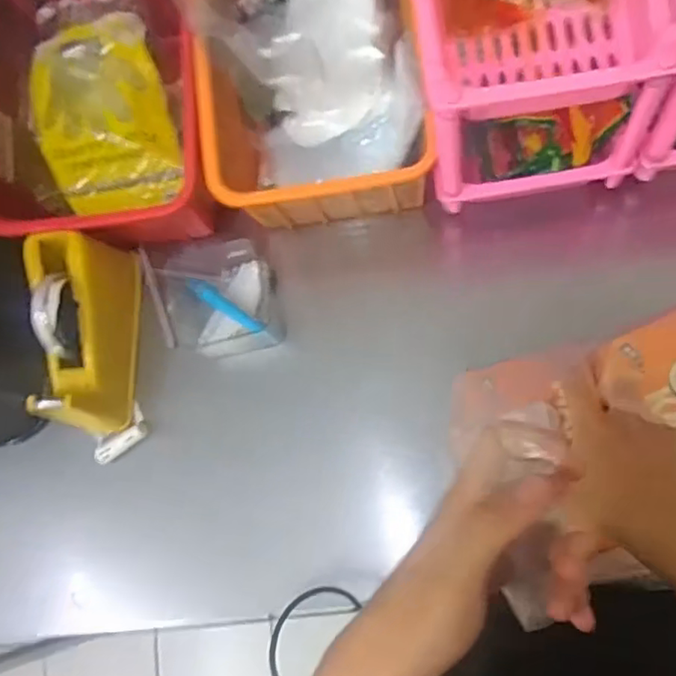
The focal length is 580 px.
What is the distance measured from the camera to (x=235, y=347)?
671mm

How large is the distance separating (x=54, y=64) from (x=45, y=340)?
0.297 metres

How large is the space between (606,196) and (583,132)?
0.111 metres

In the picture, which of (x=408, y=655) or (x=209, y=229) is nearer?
(x=408, y=655)

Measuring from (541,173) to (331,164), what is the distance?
0.763 feet

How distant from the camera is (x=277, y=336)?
695 millimetres

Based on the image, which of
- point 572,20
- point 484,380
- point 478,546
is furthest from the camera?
point 572,20

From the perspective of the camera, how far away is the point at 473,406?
0.495 meters

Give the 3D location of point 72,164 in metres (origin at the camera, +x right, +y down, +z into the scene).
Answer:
(-0.270, -0.171, 0.719)

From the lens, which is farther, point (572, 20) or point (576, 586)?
point (572, 20)

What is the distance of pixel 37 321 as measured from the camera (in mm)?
632

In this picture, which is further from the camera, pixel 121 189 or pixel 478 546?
pixel 121 189

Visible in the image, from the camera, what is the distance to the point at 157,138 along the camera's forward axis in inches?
28.15

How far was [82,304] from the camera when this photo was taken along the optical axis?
2.173ft

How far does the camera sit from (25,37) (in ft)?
2.551

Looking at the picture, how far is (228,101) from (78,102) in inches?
6.12

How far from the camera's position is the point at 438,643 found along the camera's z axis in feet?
0.735

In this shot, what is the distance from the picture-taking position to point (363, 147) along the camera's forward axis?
0.693 meters

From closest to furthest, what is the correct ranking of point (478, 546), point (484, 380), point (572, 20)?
point (478, 546) < point (484, 380) < point (572, 20)

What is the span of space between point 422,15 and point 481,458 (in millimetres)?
418

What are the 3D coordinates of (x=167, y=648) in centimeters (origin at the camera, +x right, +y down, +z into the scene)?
(-43.6, 81.9, 147.9)

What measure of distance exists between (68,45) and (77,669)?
5.122 feet

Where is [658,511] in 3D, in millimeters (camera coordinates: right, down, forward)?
(203, 109, 329)
